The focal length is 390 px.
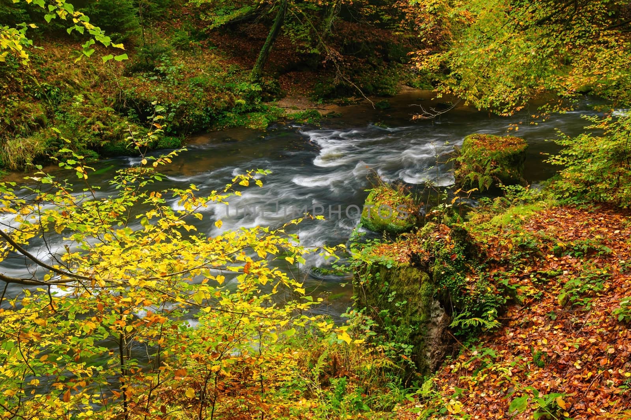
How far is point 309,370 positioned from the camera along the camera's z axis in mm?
4598

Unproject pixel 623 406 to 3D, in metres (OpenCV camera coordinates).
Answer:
(2.20, 1.41, 2.81)

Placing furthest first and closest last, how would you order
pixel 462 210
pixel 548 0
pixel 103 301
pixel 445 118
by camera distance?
pixel 445 118
pixel 462 210
pixel 548 0
pixel 103 301

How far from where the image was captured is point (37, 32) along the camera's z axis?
13.9 m

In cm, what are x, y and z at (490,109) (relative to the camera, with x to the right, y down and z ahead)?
(706, -408, 1590)

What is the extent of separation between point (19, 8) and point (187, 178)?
27.3 ft

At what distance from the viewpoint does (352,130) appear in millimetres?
15773

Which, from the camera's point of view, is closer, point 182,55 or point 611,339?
point 611,339

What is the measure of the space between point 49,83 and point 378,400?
45.7 feet

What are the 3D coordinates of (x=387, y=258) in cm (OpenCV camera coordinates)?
(92, 62, 507)

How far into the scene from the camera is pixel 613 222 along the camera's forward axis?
548 cm

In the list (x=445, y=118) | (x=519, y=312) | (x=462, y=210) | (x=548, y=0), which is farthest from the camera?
(x=445, y=118)

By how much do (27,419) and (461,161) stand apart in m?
9.69

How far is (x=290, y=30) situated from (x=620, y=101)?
14.6m

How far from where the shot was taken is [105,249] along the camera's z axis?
323cm

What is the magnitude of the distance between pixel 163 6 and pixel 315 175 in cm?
1363

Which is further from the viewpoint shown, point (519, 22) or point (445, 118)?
point (445, 118)

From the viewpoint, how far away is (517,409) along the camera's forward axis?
10.8 ft

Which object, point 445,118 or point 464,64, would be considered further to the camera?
point 445,118

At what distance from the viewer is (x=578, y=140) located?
786 centimetres

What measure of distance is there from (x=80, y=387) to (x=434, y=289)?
4.33 metres

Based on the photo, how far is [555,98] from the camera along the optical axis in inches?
645

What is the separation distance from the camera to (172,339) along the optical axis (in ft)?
11.7
